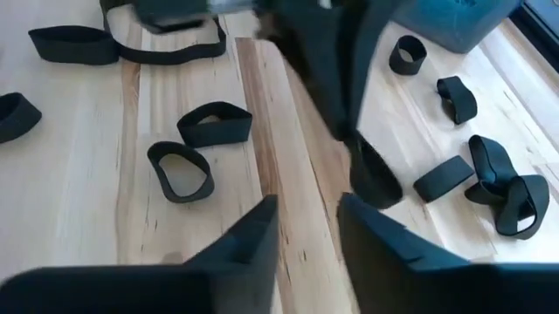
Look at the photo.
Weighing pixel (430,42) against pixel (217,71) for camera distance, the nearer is pixel (217,71).
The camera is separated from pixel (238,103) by 0.248m.
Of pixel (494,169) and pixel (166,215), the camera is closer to pixel (166,215).
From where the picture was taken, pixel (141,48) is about 0.260m away.
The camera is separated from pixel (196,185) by 0.205m.
